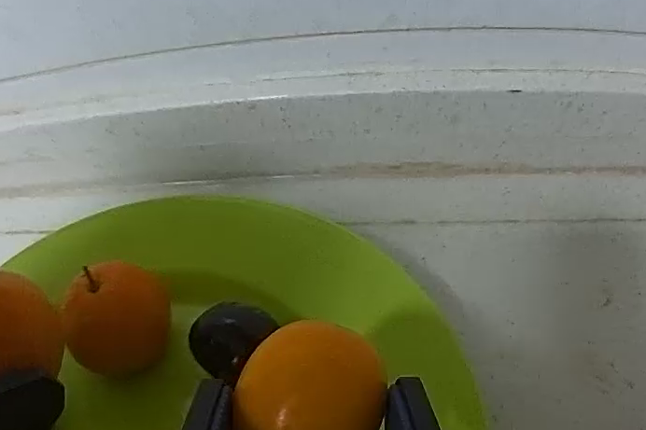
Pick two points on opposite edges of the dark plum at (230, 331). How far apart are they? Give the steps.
True span ≈ 2.5 cm
Opposite edges: (201, 369), (250, 305)
Apparent span = √((250 − 201)² + (369 − 305)²) = 81 px
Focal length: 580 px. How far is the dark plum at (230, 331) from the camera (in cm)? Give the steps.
Depth = focal length × true span ÷ apparent span = 580 × 2.5 ÷ 81 = 17.9 cm
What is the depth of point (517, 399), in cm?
17.1
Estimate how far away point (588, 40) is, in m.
0.199
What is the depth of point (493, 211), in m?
0.224
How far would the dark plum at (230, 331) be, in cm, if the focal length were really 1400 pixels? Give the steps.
Depth = focal length × true span ÷ apparent span = 1400 × 2.5 ÷ 81 = 43.2 cm
